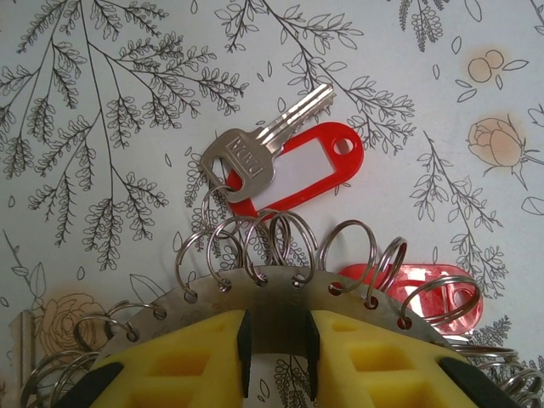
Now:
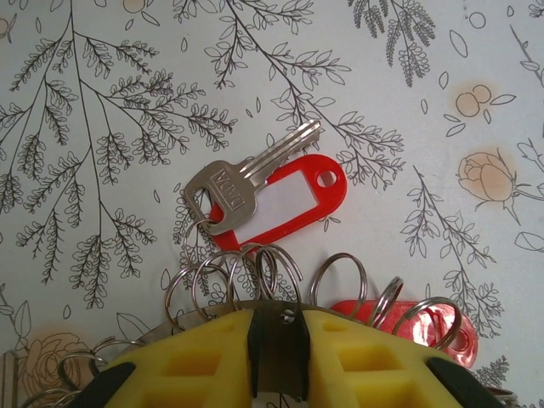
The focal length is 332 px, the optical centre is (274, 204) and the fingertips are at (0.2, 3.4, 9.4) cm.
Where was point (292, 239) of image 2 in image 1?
[307, 204]
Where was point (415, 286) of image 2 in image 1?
[422, 249]
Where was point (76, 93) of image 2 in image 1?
[85, 56]
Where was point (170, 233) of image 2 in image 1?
[182, 196]
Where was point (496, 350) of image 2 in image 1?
[500, 310]
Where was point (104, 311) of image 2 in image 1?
[118, 272]
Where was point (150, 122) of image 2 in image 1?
[161, 86]
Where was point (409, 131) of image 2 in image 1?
[420, 96]
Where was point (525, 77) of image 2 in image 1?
[539, 42]
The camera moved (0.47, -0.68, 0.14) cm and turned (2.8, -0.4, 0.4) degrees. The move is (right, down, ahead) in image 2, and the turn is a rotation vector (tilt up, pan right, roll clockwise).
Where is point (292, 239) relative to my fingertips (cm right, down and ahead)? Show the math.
In image 1: (307, 204)
Lens distortion: small
With the camera's turn undone = (307, 204) rotated by (-2.8, 0.4, -0.4) degrees = (309, 220)
Shift in y = 220 - 239 = -19 px
Pixels from centre = 220 - 204 = 16 px
Depth = (focal length · move down - pixels from centre · move ahead) / shift = (332 · (-0.68) - 16 · 0.14) / (-19) = (-225.76 - 2.24) / (-19) = -228 / (-19) = 12.0 cm
Right of the camera = (x - centre x) · depth / focal length = (292 - 274) · 12.0 / 332 = 0.7 cm
Down from the camera = (y - centre y) · depth / focal length = (239 - 204) · 12.0 / 332 = 1.3 cm
From the fingertips = (right, down, depth) - fingertips = (0.7, 1.3, 12.0) - (0.2, 3.4, 9.4) = (0.5, -2.1, 2.6) cm
Between the fingers? no
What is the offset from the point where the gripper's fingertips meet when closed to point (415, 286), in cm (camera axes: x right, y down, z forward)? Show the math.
In image 1: (422, 249)
Lens distortion: small
With the camera's turn undone = (422, 249) rotated by (-2.8, 0.4, -0.4) degrees = (426, 265)
Shift in y = 265 - 286 = -21 px
Pixels from centre = 265 - 204 = 61 px
Depth = (focal length · move down - pixels from centre · move ahead) / shift = (332 · (-0.68) - 61 · 0.14) / (-21) = (-225.76 - 8.54) / (-21) = -234.3 / (-21) = 11.2 cm
Right of the camera = (x - centre x) · depth / focal length = (415 - 274) · 11.2 / 332 = 4.8 cm
Down from the camera = (y - centre y) · depth / focal length = (286 - 204) · 11.2 / 332 = 2.8 cm
From the fingertips = (right, down, depth) - fingertips = (4.8, 2.8, 11.2) - (0.2, 3.4, 9.4) = (4.6, -0.6, 1.8) cm
Between the fingers? no
